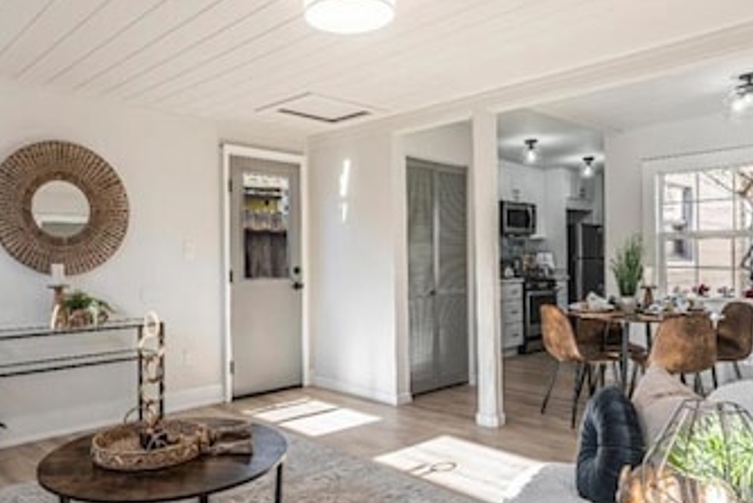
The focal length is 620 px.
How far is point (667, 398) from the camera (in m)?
1.807
